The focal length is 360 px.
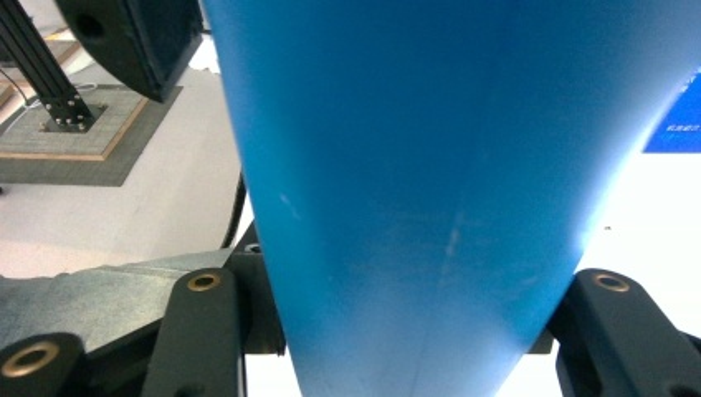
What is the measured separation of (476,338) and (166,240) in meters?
1.072

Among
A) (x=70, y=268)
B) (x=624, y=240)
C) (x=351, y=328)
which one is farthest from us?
(x=70, y=268)

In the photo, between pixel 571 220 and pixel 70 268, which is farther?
pixel 70 268

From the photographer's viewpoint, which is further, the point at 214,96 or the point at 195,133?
the point at 214,96

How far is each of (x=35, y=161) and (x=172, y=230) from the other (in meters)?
0.625

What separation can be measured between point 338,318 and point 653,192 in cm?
31.6

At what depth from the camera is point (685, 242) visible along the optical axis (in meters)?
0.241

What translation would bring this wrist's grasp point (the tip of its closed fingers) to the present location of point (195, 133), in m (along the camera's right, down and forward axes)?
(-0.571, -0.243, 1.196)

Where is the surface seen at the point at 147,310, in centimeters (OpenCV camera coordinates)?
(-17.6, 9.8, 31.2)

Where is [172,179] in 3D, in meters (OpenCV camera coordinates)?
(-0.568, -0.059, 1.149)

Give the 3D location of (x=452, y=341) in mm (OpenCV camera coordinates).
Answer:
(18, 25, 63)

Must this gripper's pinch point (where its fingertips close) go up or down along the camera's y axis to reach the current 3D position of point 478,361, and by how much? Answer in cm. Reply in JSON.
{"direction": "down", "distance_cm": 2.5}

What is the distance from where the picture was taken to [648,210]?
0.260 m

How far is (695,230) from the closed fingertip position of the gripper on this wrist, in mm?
268

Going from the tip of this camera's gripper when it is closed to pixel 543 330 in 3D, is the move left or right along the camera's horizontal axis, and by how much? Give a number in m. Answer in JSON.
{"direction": "right", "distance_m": 0.033}

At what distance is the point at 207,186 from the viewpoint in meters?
1.132

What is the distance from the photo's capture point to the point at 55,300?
0.310m

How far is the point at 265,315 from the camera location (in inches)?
3.24

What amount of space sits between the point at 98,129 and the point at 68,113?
121 mm

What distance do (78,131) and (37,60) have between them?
0.802ft

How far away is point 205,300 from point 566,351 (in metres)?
0.072

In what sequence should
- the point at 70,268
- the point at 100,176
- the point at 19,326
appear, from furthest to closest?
the point at 100,176 → the point at 70,268 → the point at 19,326

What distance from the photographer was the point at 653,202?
0.265 metres

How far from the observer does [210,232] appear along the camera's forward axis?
101.0cm

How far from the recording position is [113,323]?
0.300 metres

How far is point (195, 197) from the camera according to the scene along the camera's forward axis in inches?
43.28

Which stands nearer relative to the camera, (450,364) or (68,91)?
(450,364)
